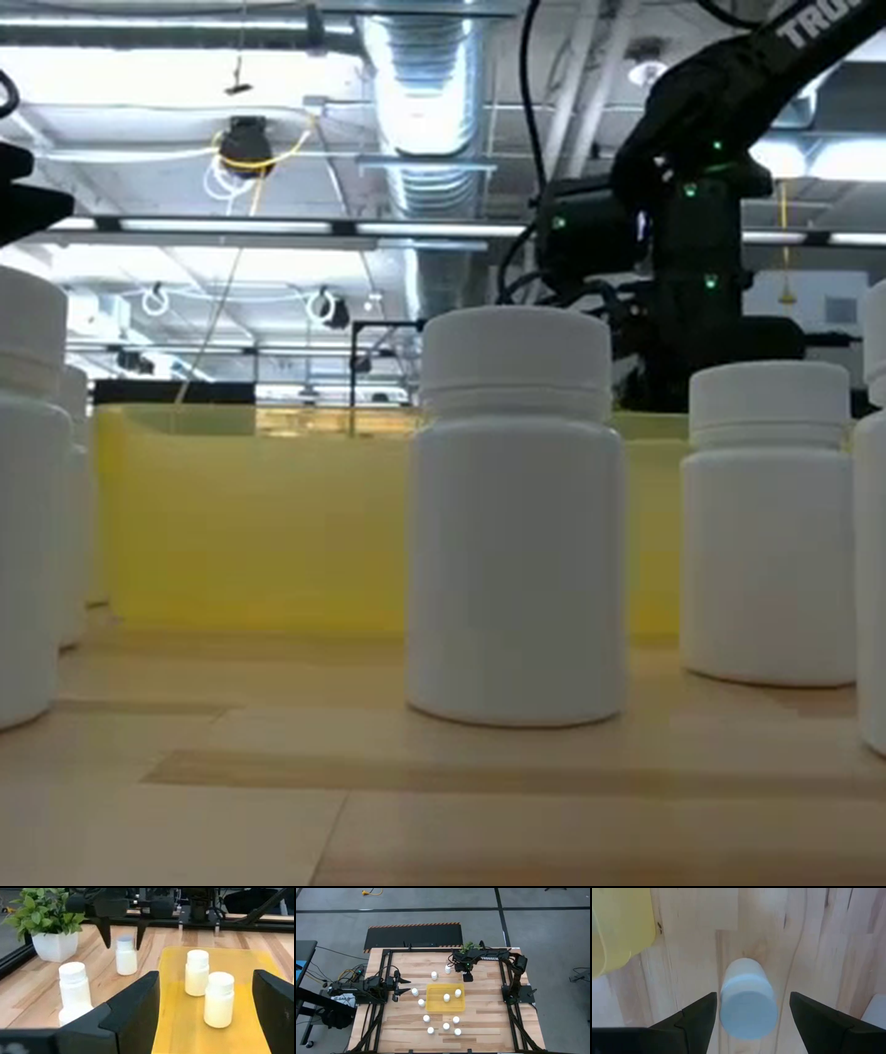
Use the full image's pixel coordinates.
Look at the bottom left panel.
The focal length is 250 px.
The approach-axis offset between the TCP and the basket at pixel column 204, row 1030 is 19.1 cm.
